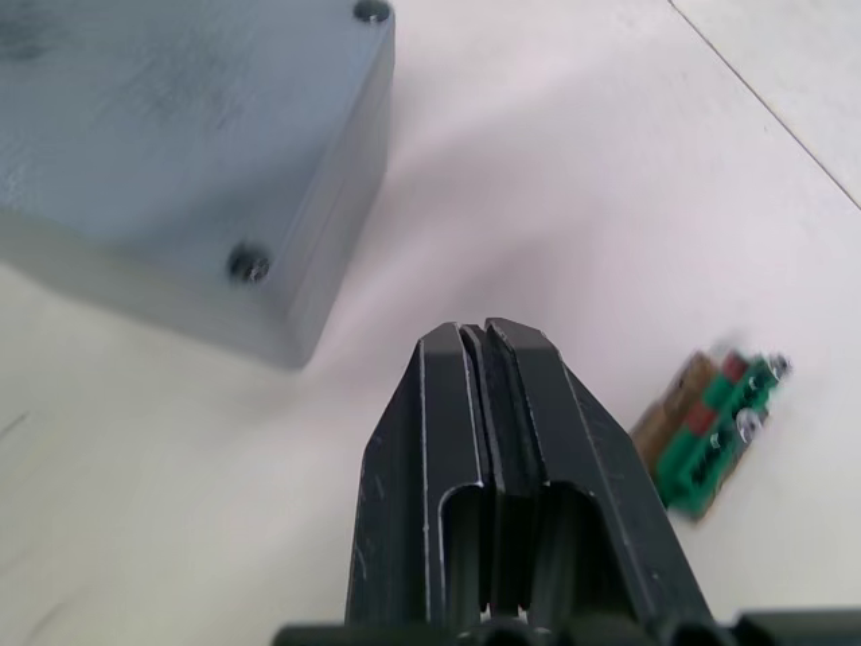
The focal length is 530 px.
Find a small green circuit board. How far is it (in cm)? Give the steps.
Position in the image: (721, 424)
Opposite edges: (690, 409), (747, 446)
Apparent span = sqrt((747 - 690)^2 + (446 - 409)^2) = 68 px
Physical span: about 1.7 cm
Depth = focal length * physical span / apparent span = 530 * 1.7 / 68 = 13.2 cm
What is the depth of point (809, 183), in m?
0.18
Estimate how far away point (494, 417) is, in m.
0.07
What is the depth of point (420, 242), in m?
0.15
